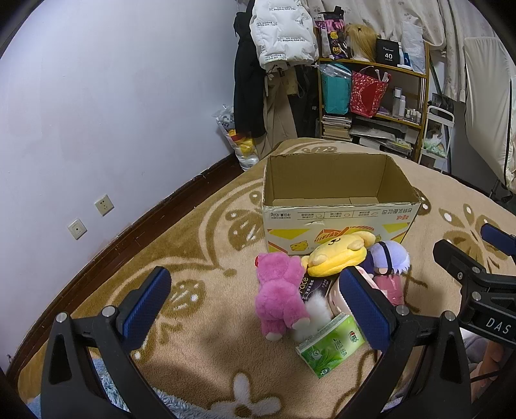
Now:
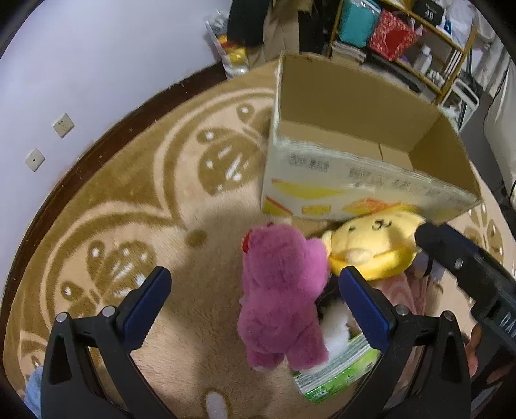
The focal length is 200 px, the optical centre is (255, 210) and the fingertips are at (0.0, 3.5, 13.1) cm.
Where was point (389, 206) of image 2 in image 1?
[342, 232]
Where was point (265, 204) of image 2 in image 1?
[269, 247]
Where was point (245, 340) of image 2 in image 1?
[258, 312]
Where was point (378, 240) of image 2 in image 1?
[331, 249]
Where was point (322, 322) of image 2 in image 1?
[306, 302]
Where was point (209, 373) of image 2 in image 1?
[237, 355]
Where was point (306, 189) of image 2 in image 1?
[286, 231]
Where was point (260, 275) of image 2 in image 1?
[264, 274]
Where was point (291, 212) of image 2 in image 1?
[286, 251]
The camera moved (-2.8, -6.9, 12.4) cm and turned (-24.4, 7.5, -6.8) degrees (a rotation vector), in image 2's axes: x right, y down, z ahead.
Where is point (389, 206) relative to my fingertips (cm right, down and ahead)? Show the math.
Same point in image 1: (342, 232)
Lens distortion: too large to triangulate
Depth by eye ~ 15.0 cm
Right of the camera ~ 12.1 cm
Down from the camera ~ -0.3 cm
Offset = (right, down, depth) - fingertips = (12.1, -0.3, 15.0) - (0.0, 3.5, 13.1) = (12.1, -3.8, 1.9) cm
If I closed now, would that point be between the fingertips? no
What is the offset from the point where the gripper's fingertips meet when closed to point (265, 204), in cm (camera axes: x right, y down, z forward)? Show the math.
Same point in image 1: (269, 247)
Lens distortion: small
Corrected for the turn = (269, 247) rotated by (24.4, -7.5, 6.8) degrees = (243, 160)
Parallax in y = 160 - 204 = -44 px
Pixels from centre = 160 - 210 = -50 px
Depth = (focal length * move down - pixels from centre * move ahead) / parallax = (200 * (-6.9) - (-50) * 12.4) / (-44) = (-1380 - (-620)) / (-44) = -760 / (-44) = 17.3 cm
Right of the camera = (x - centre x) * depth / focal length = (265 - 255) * 17.3 / 200 = 0.9 cm
Down from the camera = (y - centre y) * depth / focal length = (204 - 210) * 17.3 / 200 = -0.5 cm
Offset = (right, down, depth) - fingertips = (0.9, -0.5, 17.3) - (0.0, 3.5, 13.1) = (0.9, -4.0, 4.2) cm
If I closed now, would that point be between the fingertips? no
